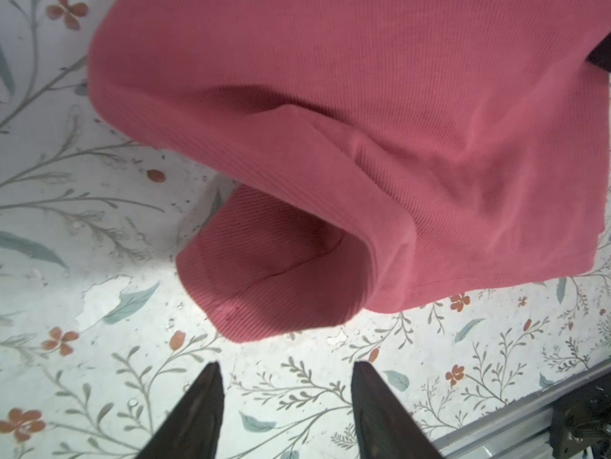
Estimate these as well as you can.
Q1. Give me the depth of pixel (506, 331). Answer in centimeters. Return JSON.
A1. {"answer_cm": 24}

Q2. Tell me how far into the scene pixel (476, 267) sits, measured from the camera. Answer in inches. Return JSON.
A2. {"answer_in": 7}

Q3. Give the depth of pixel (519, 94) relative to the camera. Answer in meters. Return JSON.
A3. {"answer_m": 0.15}

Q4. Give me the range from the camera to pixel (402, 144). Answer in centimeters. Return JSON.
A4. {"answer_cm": 15}

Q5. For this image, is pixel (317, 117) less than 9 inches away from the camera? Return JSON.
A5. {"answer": true}

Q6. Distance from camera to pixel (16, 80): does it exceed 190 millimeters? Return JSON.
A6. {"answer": false}

